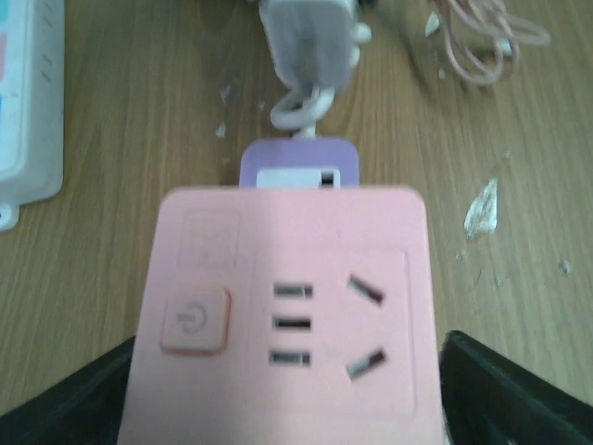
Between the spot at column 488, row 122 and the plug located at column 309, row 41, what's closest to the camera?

the plug located at column 309, row 41

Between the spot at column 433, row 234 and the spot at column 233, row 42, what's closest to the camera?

the spot at column 433, row 234

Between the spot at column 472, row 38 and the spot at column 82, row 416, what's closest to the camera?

the spot at column 82, row 416

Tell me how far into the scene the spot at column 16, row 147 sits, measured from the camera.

0.168 metres

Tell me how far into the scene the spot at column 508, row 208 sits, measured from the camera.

0.164 metres

